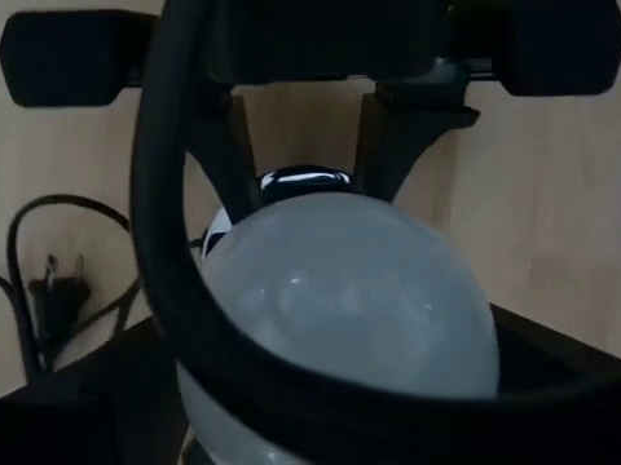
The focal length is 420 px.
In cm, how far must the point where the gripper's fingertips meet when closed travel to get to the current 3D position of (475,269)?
16.4

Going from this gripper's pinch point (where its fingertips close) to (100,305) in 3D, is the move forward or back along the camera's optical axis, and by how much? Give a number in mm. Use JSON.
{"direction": "forward", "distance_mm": 121}

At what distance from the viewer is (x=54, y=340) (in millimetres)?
227

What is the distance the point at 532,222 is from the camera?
0.815 ft

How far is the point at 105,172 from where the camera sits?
23.1 cm

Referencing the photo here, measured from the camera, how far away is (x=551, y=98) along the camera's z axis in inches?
9.83

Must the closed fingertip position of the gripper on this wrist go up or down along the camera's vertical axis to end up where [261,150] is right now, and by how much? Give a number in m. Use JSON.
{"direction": "up", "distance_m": 0.066}

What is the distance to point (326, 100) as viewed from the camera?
237 millimetres

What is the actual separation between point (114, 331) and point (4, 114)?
139 millimetres

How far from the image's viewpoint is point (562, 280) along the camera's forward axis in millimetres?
249

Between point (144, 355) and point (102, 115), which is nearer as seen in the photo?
point (144, 355)

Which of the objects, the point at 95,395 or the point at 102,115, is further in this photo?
the point at 102,115

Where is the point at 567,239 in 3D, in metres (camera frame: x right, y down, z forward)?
(0.149, 0.004, 0.250)

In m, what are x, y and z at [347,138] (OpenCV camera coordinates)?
(0.020, -0.053, 0.238)

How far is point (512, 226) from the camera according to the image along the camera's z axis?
0.248 meters

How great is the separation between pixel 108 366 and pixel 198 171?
18.0 centimetres

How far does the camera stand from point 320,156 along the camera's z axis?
238mm

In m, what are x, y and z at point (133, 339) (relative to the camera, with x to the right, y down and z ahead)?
(-0.033, 0.020, 0.076)

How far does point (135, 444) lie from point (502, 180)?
23.8 centimetres

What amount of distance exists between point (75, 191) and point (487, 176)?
23.6 cm

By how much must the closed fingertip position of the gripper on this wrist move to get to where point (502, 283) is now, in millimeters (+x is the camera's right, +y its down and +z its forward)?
(106, 10, 137)

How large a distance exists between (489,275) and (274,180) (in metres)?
0.136

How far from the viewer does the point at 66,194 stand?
23.0cm

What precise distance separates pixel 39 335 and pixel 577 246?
1.026ft

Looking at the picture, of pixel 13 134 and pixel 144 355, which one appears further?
pixel 13 134
